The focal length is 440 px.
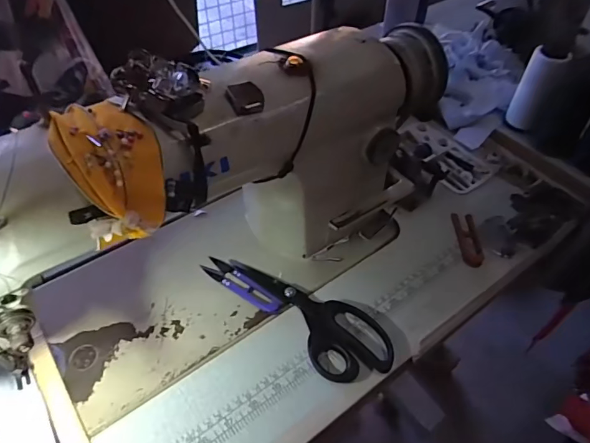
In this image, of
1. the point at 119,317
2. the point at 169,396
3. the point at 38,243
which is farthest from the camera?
the point at 119,317

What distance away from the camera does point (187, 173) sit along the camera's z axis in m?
0.317

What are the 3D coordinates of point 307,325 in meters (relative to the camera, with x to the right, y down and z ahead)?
(0.013, 0.103, 0.435)

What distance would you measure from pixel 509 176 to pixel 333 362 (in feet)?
1.210

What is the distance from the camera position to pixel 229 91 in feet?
1.082

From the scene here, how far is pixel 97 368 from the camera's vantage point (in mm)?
413

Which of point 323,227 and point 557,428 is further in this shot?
point 557,428

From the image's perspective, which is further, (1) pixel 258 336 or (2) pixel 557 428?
(2) pixel 557 428

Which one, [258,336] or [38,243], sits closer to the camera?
[38,243]

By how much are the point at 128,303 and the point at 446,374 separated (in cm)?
89.5

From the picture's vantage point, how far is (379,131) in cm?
41.7

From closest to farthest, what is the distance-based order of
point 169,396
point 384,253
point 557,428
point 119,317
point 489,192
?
point 169,396 < point 119,317 < point 384,253 < point 489,192 < point 557,428

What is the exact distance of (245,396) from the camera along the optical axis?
15.67 inches

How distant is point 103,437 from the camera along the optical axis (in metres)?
0.375

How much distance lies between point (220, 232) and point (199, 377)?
0.566 ft

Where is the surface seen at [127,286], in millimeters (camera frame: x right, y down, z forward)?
(-179, 69, 473)

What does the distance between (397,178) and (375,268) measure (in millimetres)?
105

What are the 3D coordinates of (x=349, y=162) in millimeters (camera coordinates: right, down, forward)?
(55, -58, 434)

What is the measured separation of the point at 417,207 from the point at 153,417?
0.371m

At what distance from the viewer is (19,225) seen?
271mm

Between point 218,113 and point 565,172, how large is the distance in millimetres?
460

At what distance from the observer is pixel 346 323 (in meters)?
0.445

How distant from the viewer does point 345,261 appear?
1.630ft
